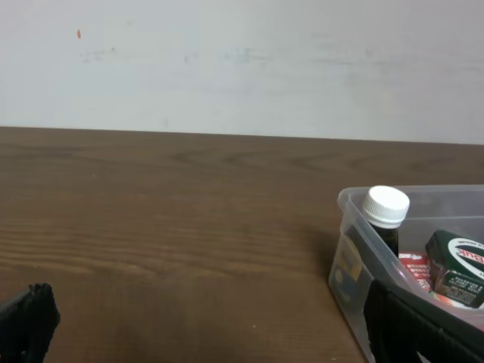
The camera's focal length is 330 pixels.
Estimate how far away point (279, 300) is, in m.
0.30
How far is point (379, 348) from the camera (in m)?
0.09
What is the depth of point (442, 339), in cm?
6.9
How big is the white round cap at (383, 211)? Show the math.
Physical size: about 3.3 cm
Opposite edges: (378, 226), (392, 187)
Size in pixels = sqrt((392 - 378)^2 + (226 - 187)^2) = 41 px
